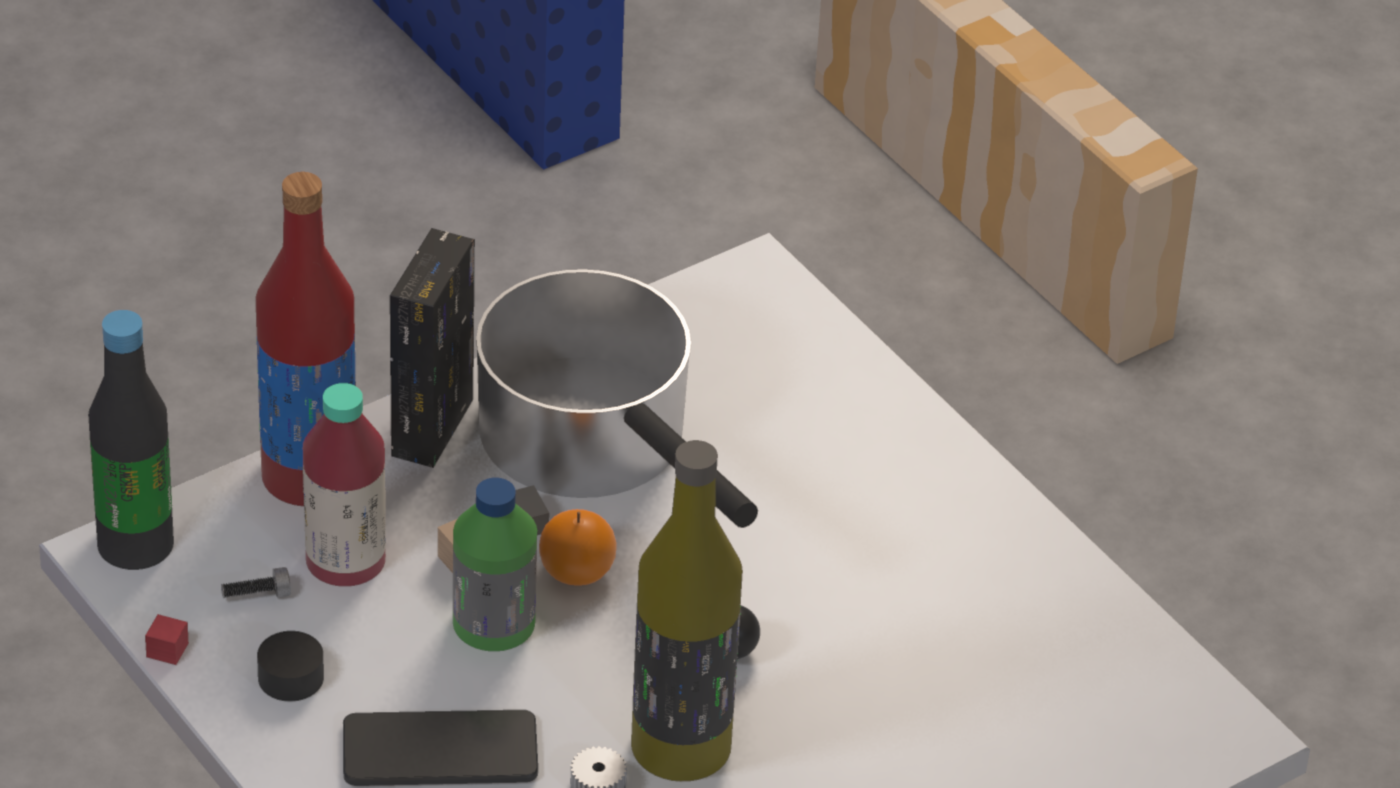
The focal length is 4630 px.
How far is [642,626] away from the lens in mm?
3375

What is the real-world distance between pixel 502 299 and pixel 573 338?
9.4 centimetres

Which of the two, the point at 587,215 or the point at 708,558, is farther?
the point at 587,215

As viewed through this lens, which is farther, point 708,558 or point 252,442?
point 252,442

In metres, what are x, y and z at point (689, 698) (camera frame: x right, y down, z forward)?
(-0.008, 0.224, 3.398)

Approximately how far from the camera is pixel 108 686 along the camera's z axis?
4509 millimetres

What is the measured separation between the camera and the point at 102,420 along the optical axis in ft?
11.502

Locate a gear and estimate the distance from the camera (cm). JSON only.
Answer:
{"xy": [598, 769], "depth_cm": 344.8}

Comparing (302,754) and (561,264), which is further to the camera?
(561,264)

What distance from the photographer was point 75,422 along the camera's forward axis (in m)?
4.782

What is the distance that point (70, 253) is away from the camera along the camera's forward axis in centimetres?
497.7

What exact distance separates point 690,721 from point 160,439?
468 mm

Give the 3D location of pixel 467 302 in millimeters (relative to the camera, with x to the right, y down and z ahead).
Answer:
(-184, -73, 3667)

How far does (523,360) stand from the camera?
12.385ft

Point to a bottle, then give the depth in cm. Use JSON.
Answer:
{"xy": [494, 570], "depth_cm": 349.1}

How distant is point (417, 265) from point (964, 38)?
1.429 metres

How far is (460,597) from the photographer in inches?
138.89

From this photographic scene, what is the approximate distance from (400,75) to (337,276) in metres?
1.705

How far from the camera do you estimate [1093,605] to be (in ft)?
11.852
